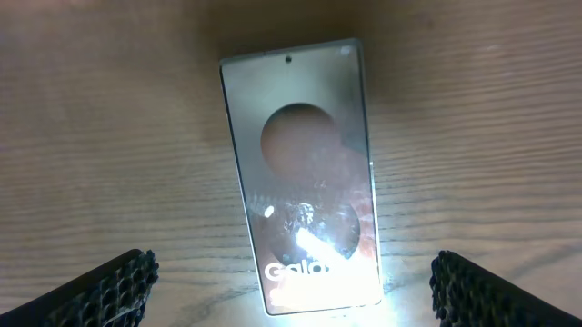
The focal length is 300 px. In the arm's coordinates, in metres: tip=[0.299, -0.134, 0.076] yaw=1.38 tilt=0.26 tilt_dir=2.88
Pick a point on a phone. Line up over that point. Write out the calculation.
Phone: at (300, 173)
Spot straight below the gripper: (289, 199)
Offset right in the image ≈ 0.006 m
Offset up in the image ≈ 0.015 m
Image right, in the arm's axes = (cos(yaw), sin(yaw)) = (cos(1.38), sin(1.38)) = (0.190, 0.982)
Image up, in the arm's axes = (-sin(yaw), cos(yaw)) = (-0.982, 0.190)
Move = offset right · image right + offset up · image up = 0.006 · (0.190, 0.982) + 0.015 · (-0.982, 0.190) = (-0.014, 0.009) m
Target = tip + move = (0.299, -0.134) + (-0.014, 0.009) = (0.285, -0.125) m
Length of the move = √((-0.014)² + 0.009²) = 0.017 m
Lined up to begin with (within 0.02 m)? 0.017 < 0.02, so yes
